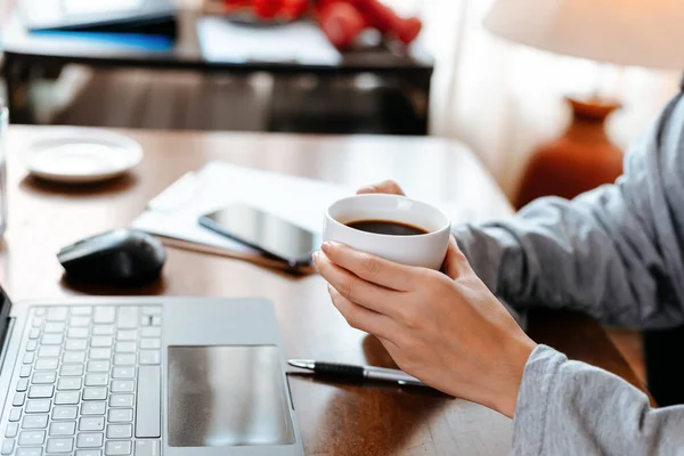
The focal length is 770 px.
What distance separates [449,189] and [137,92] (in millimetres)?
1286

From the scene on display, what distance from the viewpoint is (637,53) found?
34.1 inches

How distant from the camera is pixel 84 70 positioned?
6.94 ft

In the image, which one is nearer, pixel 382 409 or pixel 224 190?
pixel 382 409

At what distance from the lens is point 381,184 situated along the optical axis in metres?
0.76

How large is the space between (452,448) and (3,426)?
1.04ft

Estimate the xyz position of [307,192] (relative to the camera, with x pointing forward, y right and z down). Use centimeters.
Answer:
(98, -4, -5)

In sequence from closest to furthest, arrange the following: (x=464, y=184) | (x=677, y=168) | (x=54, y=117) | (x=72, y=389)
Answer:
(x=72, y=389)
(x=677, y=168)
(x=464, y=184)
(x=54, y=117)

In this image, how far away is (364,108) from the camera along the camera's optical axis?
1920mm

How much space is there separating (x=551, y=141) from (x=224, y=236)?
103 centimetres

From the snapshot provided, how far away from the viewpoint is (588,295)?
2.65ft

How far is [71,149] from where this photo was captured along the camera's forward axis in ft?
3.36

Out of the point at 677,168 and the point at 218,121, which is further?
the point at 218,121

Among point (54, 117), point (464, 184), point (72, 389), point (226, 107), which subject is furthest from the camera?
point (226, 107)

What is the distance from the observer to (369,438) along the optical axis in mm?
576

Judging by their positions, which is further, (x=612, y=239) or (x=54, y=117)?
(x=54, y=117)

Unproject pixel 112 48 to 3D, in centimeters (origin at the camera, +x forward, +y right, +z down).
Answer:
(160, -47, -37)

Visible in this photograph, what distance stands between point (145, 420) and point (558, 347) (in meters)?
0.39

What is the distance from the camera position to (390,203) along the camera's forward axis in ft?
2.16

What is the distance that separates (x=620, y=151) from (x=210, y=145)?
3.09ft

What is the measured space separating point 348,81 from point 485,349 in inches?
59.6

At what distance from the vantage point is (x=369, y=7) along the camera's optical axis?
1843 mm

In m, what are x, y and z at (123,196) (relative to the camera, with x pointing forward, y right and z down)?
(0.94, -0.26, -0.04)
